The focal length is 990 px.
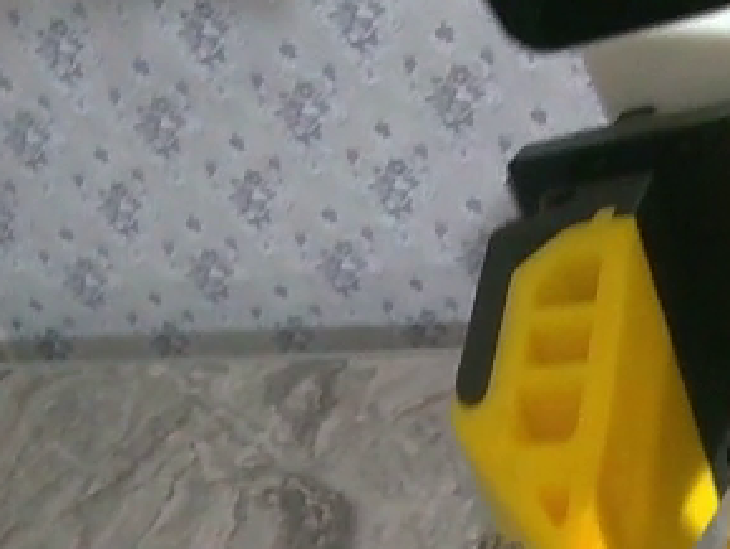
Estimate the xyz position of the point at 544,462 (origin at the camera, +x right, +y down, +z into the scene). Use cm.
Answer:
(2.3, 2.4, 12.6)

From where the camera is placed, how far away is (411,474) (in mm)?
610

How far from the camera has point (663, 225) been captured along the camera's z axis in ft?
0.52

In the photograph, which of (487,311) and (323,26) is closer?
(487,311)

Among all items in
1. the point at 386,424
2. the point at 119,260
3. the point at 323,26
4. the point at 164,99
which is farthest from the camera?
the point at 119,260

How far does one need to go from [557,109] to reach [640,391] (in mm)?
578

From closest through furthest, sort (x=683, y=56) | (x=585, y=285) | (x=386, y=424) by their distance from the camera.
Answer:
1. (x=585, y=285)
2. (x=683, y=56)
3. (x=386, y=424)

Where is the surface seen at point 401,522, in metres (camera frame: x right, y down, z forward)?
(0.022, 0.145, 0.572)

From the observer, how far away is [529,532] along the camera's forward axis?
0.12m

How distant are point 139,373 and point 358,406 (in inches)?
7.84

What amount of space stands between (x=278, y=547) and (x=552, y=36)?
472mm

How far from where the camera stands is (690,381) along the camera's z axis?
6.36 inches

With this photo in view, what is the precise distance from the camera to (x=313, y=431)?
2.203 ft

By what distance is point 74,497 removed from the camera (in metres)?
0.67

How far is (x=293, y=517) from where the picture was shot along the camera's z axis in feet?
1.97

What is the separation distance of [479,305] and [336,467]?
1.624 feet

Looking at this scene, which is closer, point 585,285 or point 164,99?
point 585,285

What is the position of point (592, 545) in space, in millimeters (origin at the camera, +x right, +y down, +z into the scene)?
(28, 33, 116)

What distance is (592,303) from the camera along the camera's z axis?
141 millimetres

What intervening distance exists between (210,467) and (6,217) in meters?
0.34

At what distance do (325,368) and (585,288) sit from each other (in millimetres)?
595

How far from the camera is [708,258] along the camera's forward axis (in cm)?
16.6

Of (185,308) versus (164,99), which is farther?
(185,308)
